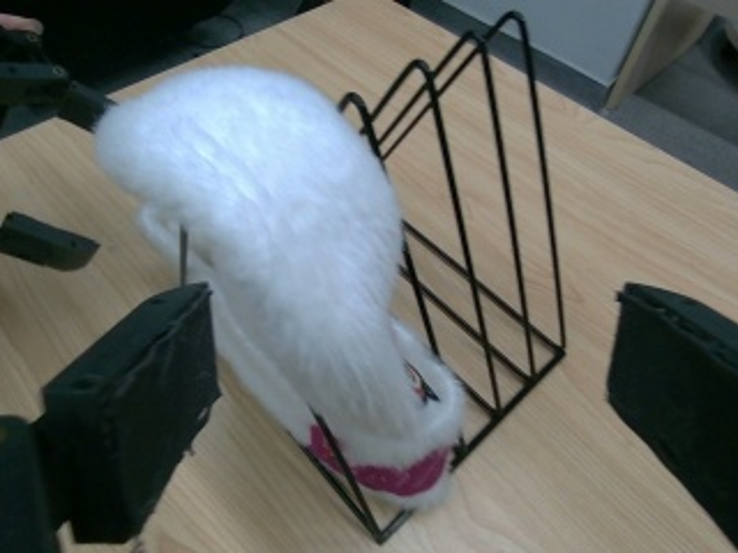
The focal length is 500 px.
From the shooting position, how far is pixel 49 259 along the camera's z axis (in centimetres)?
23.6

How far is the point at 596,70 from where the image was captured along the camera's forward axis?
4.463ft

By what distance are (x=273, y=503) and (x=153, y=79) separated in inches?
15.62

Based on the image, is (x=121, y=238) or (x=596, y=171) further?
(x=596, y=171)

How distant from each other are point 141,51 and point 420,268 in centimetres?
151.8

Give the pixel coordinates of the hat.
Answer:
(264, 197)

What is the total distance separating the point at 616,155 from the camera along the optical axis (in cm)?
42.4

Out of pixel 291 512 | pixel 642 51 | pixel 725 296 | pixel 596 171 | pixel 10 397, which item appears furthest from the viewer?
pixel 642 51

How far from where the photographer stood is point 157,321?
78mm

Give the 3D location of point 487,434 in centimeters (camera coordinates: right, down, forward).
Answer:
(6.7, 8.9, 28.2)

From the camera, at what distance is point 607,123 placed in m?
0.449

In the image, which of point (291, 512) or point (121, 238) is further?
point (121, 238)

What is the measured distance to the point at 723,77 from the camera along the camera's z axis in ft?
4.926

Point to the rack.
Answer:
(494, 173)

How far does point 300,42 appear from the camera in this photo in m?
0.506

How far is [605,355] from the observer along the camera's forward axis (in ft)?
1.031

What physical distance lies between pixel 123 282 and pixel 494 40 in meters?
1.501

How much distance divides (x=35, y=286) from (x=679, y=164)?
501 millimetres

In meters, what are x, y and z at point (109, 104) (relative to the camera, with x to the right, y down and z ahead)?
(-0.149, -0.099, 0.286)
